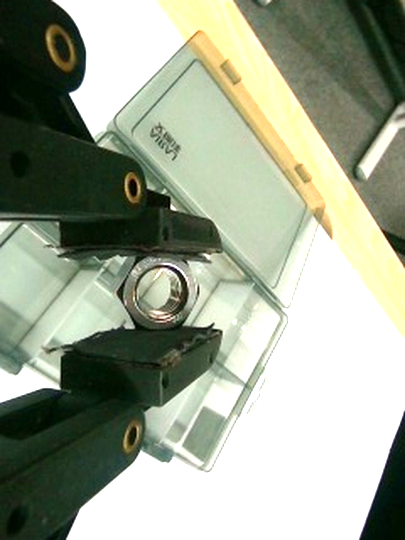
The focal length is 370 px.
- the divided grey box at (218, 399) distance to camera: 28.7 centimetres
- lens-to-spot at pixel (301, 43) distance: 129.3 centimetres
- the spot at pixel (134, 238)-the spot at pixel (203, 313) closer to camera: The spot at pixel (134, 238)
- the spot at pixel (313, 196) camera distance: 36.3 centimetres
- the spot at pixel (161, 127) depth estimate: 26.2 centimetres
